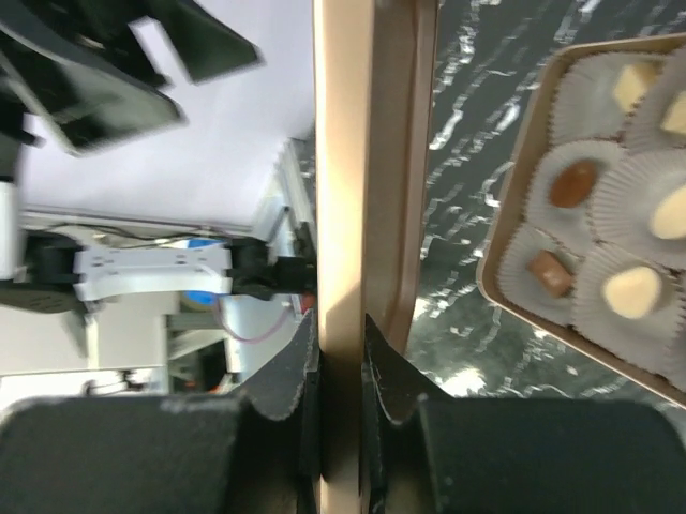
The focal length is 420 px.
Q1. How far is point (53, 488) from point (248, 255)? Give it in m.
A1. 0.617 metres

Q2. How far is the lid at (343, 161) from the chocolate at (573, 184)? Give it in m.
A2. 0.279 metres

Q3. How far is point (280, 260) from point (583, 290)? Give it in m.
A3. 0.474 metres

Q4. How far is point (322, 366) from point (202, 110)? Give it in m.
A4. 0.769 metres

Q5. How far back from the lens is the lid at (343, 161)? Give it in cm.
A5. 8.4 centimetres

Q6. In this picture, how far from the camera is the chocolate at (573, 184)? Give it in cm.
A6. 30.5 centimetres

